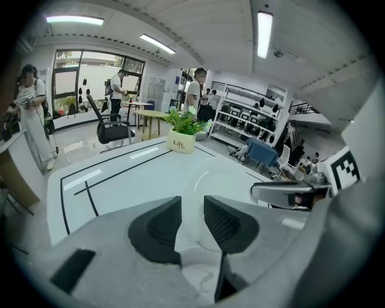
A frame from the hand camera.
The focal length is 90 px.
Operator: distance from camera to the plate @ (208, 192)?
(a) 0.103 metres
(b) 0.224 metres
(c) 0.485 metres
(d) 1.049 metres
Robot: (b)
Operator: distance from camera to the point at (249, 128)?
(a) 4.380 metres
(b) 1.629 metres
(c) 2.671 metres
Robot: (c)
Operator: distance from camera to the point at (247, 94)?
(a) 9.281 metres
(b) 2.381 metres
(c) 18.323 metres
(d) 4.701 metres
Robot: (b)
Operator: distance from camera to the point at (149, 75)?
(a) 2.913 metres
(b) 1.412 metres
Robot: (a)
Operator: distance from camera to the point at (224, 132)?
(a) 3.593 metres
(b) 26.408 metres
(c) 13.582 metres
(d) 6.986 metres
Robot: (a)
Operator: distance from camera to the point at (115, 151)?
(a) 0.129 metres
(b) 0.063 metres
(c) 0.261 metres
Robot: (c)
